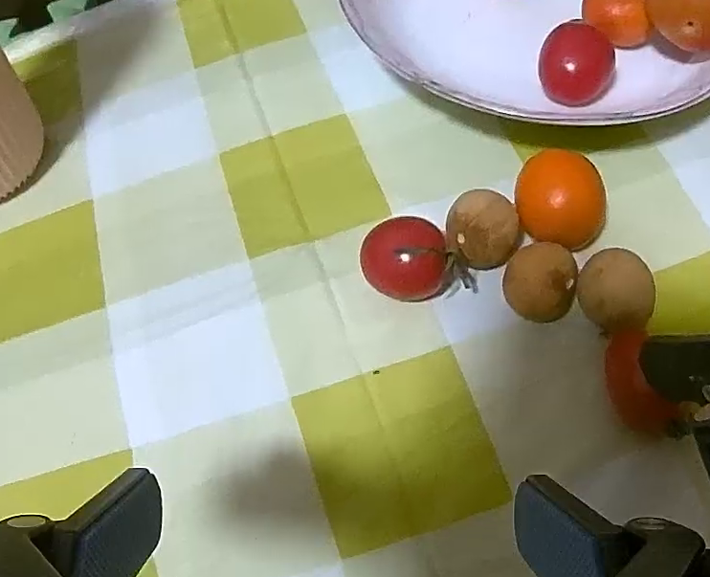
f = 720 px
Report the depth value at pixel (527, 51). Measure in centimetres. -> Pixel (527, 51) sits about 28.8 cm away.
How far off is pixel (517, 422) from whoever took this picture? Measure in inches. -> It's roughly 8.5 in from the lens.
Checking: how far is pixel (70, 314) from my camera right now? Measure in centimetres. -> Maybe 25.1 cm.
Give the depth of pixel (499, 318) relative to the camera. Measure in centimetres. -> 23.5 cm or so.
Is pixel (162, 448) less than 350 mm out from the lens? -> yep
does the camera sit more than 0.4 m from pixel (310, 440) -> nope
